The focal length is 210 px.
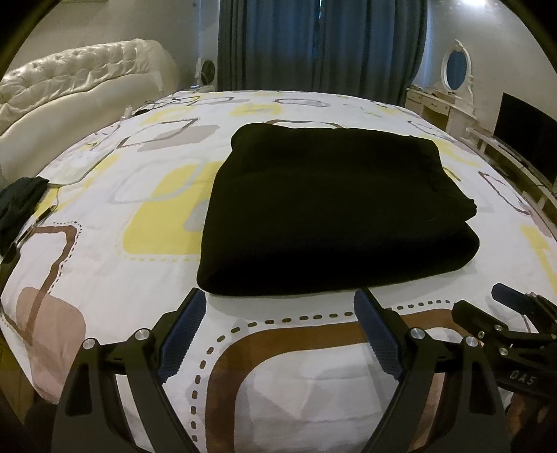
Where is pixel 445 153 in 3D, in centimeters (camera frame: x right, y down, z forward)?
(57.3, -27.5, 53.8)

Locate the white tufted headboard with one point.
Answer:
(70, 80)

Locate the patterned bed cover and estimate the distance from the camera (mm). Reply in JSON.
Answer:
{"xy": [104, 265], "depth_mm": 170}

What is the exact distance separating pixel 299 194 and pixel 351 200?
0.145ft

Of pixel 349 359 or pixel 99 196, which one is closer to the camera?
pixel 349 359

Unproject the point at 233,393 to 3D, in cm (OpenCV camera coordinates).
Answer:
(-2.9, 9.9, 10.1)

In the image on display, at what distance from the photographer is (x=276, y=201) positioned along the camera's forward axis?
0.165m

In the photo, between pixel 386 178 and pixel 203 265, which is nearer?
pixel 203 265

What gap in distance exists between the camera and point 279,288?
152mm

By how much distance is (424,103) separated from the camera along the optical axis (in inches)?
72.01

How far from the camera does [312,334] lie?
0.136 meters

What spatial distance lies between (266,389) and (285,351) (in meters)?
0.030

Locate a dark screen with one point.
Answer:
[526, 139]

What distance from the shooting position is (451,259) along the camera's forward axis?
0.546ft

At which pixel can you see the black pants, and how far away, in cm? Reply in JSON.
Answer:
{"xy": [334, 209], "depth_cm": 15.9}

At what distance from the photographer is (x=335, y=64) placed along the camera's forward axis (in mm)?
2134

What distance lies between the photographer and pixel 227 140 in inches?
16.97

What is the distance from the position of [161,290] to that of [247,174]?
13.3cm

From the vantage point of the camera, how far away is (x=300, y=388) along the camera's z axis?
0.349 feet

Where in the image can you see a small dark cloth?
(19,206)

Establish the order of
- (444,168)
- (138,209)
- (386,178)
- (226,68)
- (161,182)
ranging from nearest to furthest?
(386,178)
(138,209)
(161,182)
(444,168)
(226,68)

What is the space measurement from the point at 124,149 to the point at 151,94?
3.127ft
